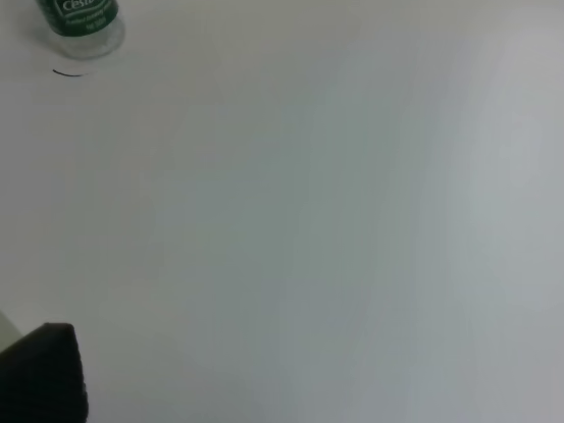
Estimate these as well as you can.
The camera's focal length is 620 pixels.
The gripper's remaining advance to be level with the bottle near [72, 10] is 38 cm.
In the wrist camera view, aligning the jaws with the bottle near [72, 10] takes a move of 18 cm left and 4 cm up.
